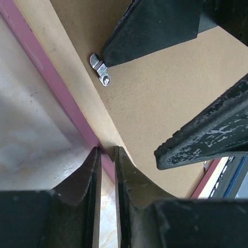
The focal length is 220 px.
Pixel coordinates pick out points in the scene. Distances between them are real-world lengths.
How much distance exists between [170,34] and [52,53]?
2.93 inches

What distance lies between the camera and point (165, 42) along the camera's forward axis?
141mm

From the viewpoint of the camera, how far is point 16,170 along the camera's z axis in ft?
0.401

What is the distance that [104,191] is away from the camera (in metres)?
0.182

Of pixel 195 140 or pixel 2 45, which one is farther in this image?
pixel 2 45

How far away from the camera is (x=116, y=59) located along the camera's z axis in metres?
0.138

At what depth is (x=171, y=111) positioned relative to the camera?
0.212 meters

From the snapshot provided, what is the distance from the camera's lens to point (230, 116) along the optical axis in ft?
0.246

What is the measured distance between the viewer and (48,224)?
0.035 m

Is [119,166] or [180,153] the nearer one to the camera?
[180,153]

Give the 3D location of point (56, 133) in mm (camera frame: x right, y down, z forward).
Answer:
(-42, 6, 136)

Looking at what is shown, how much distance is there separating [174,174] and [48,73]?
185 millimetres

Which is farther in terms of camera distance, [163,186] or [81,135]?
[163,186]

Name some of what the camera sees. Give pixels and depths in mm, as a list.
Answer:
- small metal clip (101, 69): 140 mm

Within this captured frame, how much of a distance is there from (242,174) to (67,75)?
457mm

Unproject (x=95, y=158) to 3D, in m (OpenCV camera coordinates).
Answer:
(-0.015, 0.019, 0.120)

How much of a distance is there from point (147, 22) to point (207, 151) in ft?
0.262

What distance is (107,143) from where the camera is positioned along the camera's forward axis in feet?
0.467
